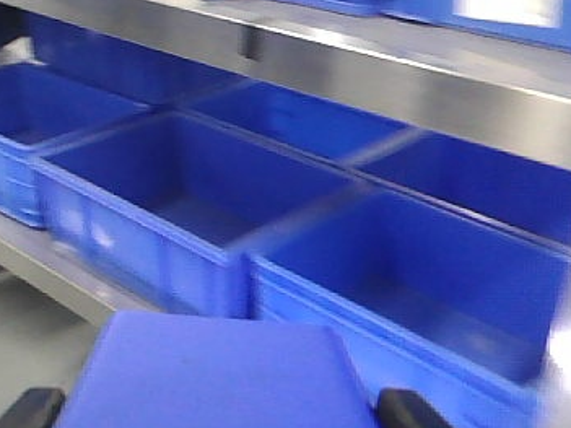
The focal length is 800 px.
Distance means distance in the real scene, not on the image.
- measured distance the spot at (204, 397) to the spot at (469, 59): 0.729 metres
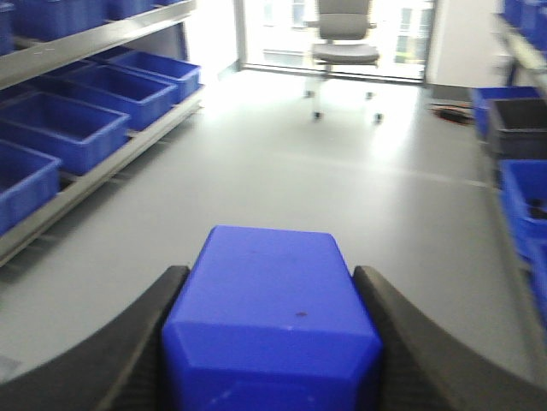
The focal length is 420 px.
- measured distance the spot at (345, 106) to the spot at (234, 181): 1.331 metres
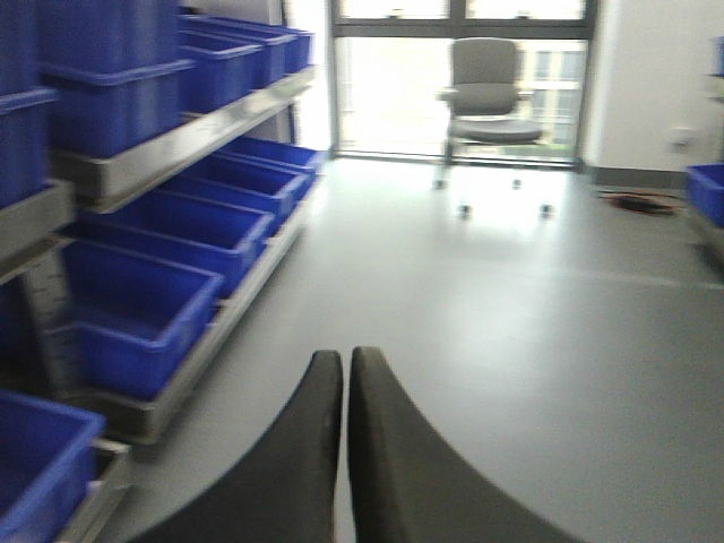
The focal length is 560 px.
- measured distance the spot at (432, 189) to the spot at (668, 501): 2.311 metres
